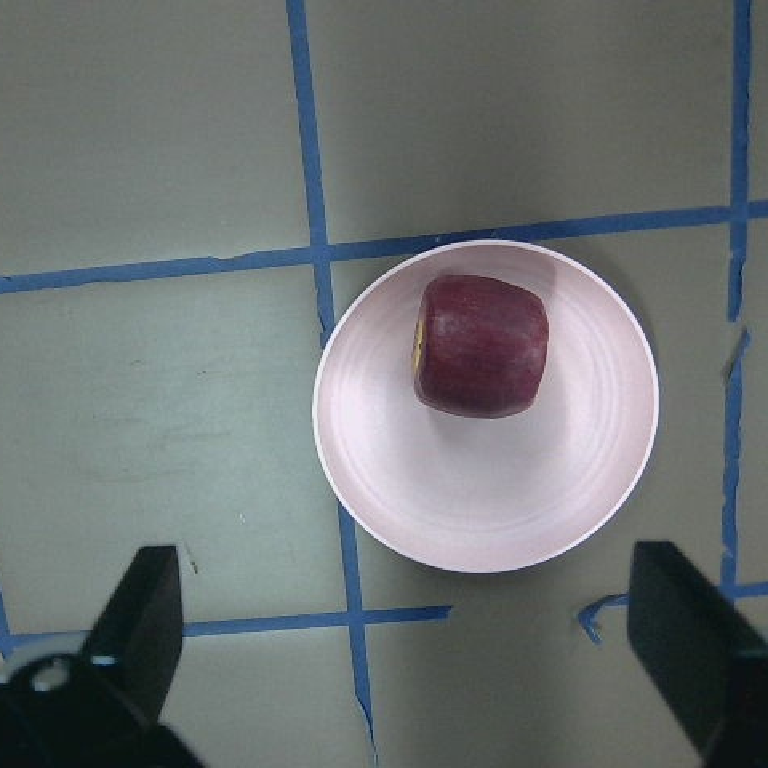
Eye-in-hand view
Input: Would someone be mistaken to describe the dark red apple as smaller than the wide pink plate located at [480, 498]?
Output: no
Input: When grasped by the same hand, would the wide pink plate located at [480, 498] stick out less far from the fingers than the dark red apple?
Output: no
